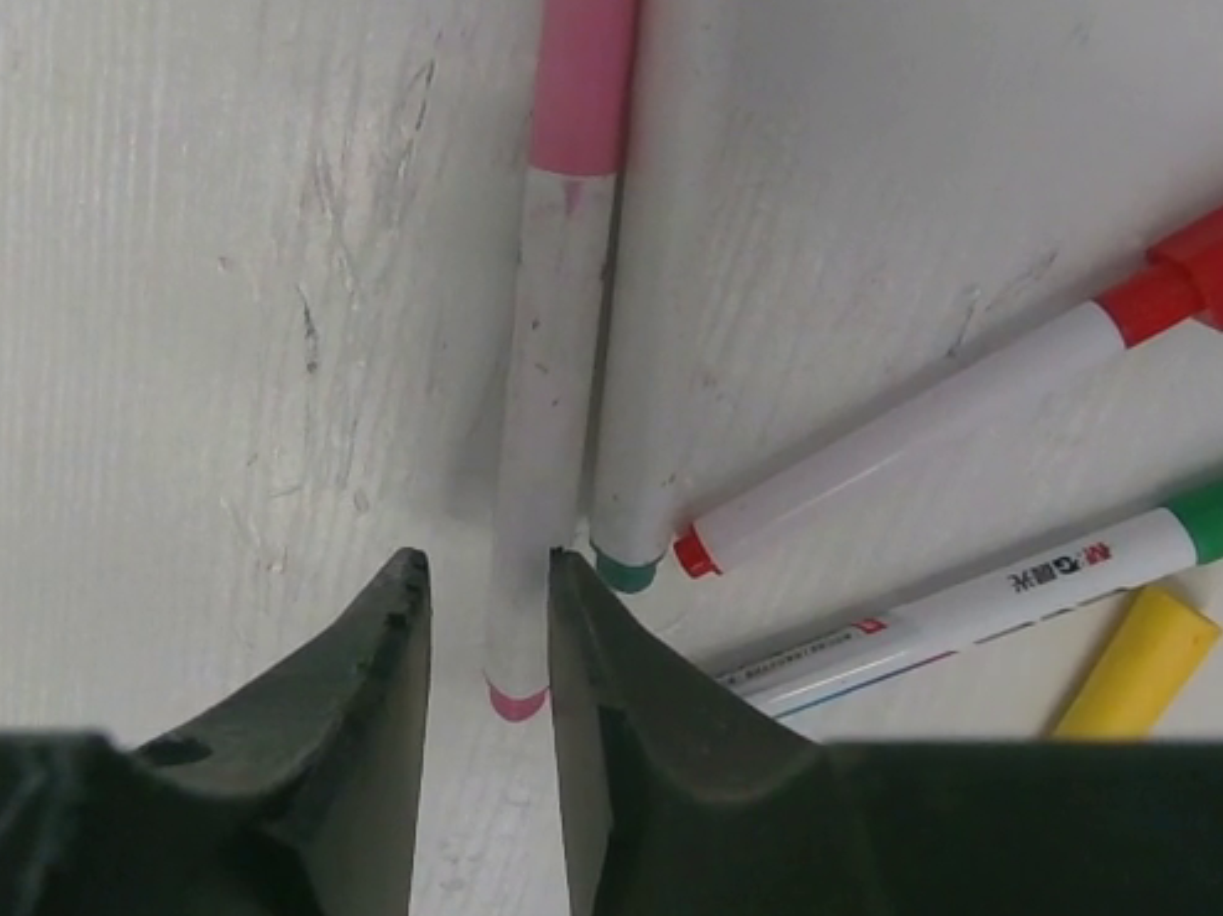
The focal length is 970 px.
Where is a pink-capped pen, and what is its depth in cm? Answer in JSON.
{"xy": [545, 350], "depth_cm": 14.0}
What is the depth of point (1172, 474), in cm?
15.0
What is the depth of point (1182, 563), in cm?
14.7
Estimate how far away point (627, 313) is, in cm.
13.9
